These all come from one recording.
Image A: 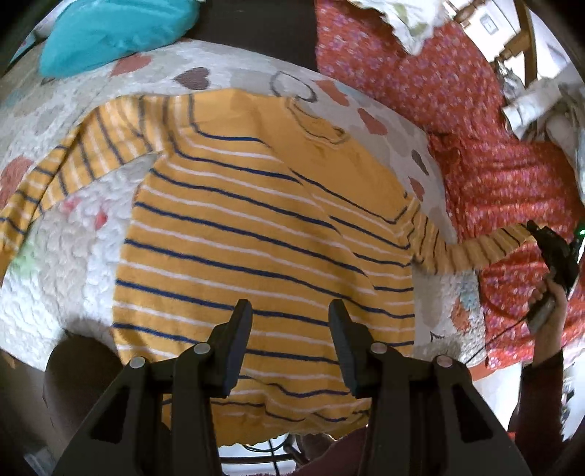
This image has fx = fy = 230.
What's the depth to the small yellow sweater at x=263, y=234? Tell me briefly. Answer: Looks like 23.1 cm.
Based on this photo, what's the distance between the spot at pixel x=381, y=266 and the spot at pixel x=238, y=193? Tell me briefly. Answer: Best guess: 21.0 cm.
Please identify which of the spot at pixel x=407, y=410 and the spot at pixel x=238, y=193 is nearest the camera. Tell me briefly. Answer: Looks like the spot at pixel x=407, y=410.
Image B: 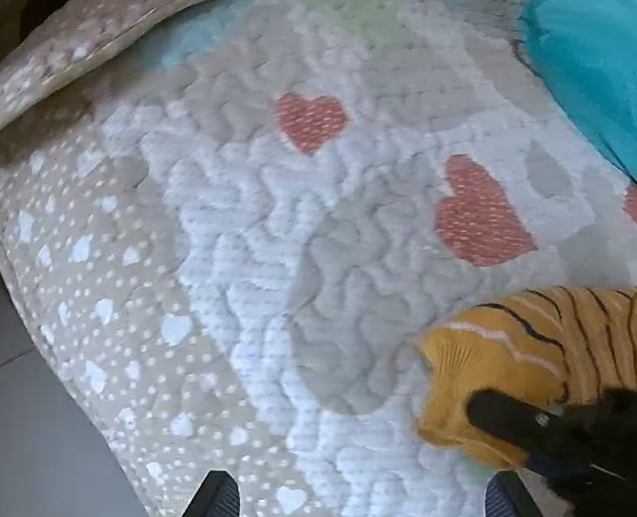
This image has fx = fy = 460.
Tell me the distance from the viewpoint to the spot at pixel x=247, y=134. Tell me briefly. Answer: 23.2 cm, roughly.
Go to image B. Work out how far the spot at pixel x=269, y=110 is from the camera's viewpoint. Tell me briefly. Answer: About 24.3 cm from the camera.
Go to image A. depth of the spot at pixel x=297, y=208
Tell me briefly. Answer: About 26.0 cm.
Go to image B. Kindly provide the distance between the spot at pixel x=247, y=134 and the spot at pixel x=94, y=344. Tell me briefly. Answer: I get 12.7 cm.
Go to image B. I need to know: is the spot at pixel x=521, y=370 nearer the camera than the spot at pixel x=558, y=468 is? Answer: No.
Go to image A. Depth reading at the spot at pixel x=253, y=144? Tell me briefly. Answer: Around 26.2 cm.
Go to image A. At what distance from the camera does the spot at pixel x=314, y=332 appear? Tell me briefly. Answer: It's about 21.9 cm away.
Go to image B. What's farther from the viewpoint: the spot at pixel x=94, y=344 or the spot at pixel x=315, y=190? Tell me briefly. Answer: The spot at pixel x=315, y=190 is further.
